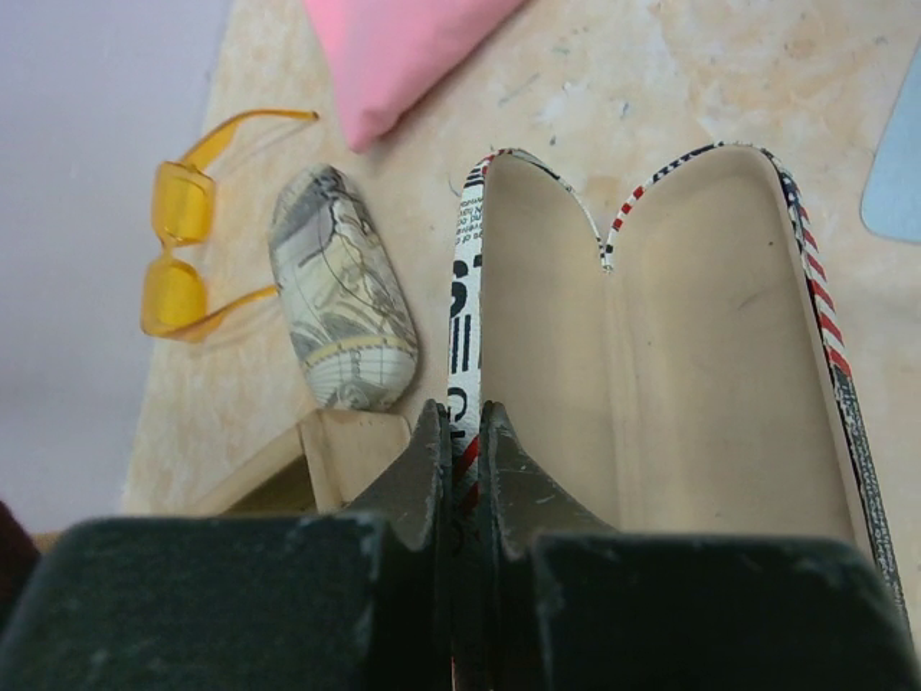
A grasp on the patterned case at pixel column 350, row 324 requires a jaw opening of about 6.0 cm.
